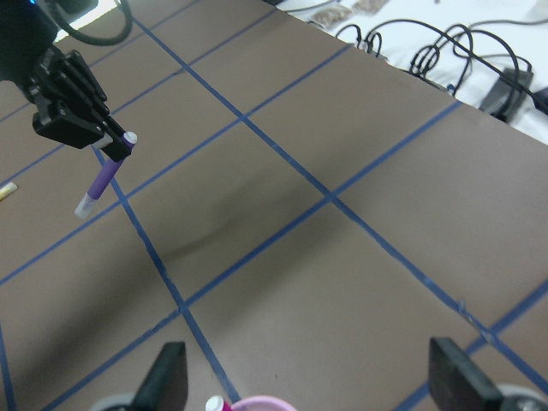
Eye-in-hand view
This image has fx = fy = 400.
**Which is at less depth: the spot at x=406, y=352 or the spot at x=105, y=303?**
The spot at x=406, y=352.

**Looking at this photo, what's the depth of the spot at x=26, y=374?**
505 millimeters.

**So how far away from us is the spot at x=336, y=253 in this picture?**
484 millimeters.

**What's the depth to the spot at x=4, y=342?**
544 millimeters.

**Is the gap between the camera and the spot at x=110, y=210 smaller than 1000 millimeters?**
Yep.

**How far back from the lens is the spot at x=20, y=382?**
501 millimeters.

